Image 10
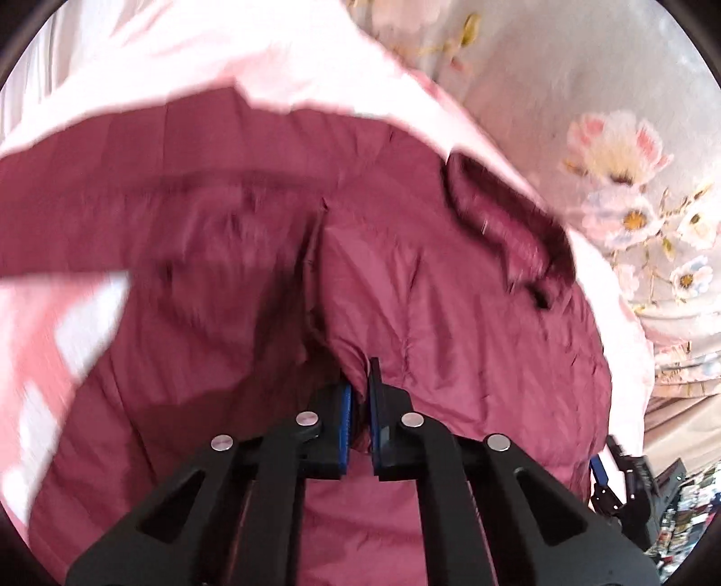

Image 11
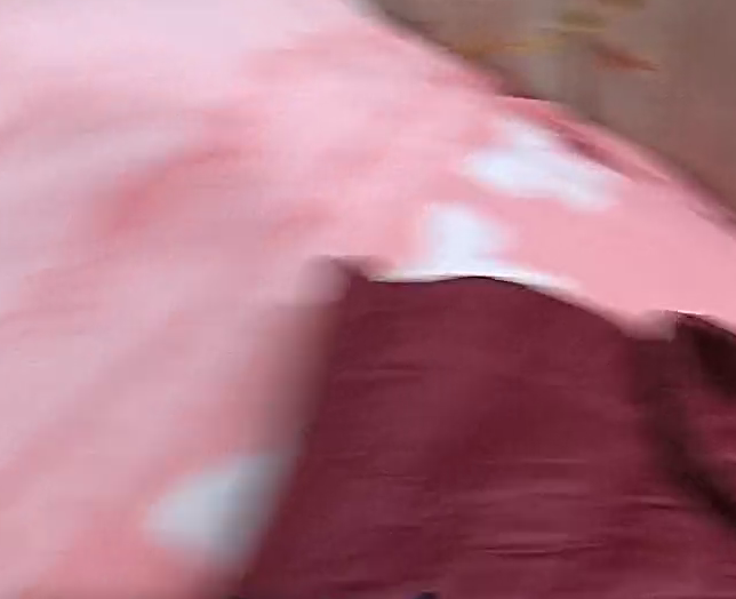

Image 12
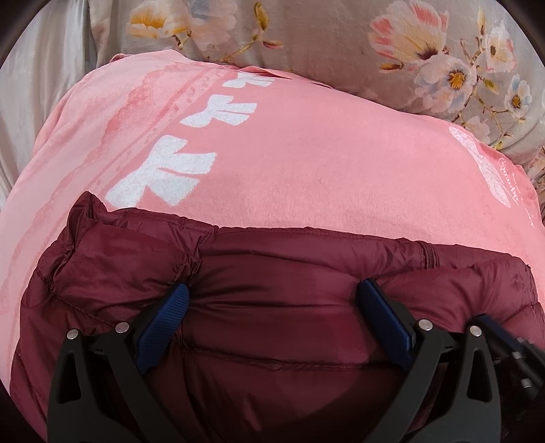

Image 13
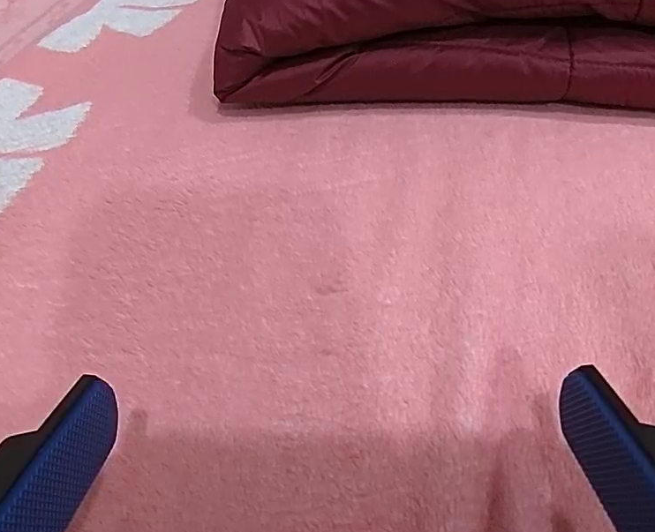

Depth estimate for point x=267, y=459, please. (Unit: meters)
0.135 meters

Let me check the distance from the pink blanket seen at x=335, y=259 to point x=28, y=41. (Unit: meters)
0.299 meters

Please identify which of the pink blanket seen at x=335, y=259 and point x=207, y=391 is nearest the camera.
point x=207, y=391

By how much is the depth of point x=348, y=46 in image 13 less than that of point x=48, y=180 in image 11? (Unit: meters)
0.127 meters

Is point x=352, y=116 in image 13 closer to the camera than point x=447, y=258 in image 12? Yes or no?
no

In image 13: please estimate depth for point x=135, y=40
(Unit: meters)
0.293 meters

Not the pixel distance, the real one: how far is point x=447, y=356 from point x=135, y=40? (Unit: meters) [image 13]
0.263 meters

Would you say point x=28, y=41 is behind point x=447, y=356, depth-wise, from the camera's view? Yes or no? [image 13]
yes

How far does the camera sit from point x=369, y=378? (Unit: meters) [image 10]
0.102 meters

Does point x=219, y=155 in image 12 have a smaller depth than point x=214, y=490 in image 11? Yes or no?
yes

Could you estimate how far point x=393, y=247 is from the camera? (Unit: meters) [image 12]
0.124 meters

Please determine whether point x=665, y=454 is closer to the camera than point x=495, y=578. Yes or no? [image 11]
no

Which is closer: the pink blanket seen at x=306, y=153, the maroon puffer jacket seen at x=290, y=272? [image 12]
the maroon puffer jacket

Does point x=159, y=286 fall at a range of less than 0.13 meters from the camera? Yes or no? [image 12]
yes

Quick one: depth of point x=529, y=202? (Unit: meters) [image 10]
0.286 meters

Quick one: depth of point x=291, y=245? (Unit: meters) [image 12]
0.117 meters

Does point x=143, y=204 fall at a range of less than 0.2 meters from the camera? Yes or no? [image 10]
yes

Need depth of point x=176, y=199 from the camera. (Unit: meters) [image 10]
0.127 meters

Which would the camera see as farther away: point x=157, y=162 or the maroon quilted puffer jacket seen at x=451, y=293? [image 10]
the maroon quilted puffer jacket seen at x=451, y=293

